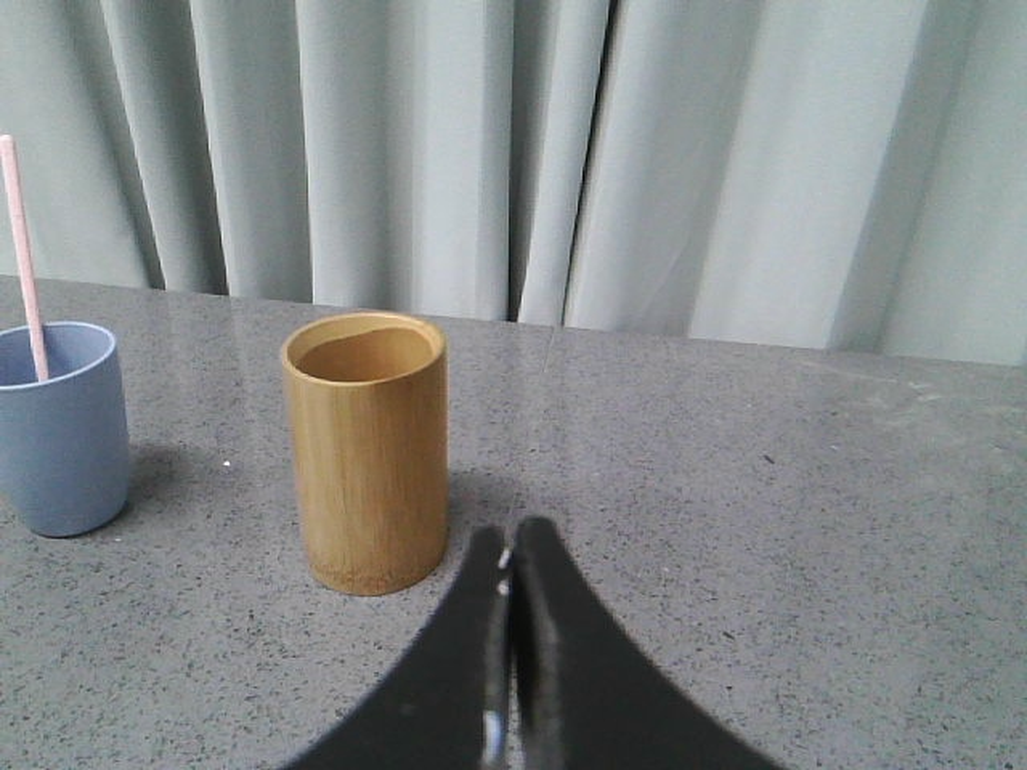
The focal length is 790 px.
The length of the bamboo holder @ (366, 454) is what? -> 14.9 cm.
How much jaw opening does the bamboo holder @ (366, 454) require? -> 7.5 cm.
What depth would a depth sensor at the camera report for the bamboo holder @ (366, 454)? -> 37.0 cm.
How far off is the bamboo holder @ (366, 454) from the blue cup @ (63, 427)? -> 16.6 cm.
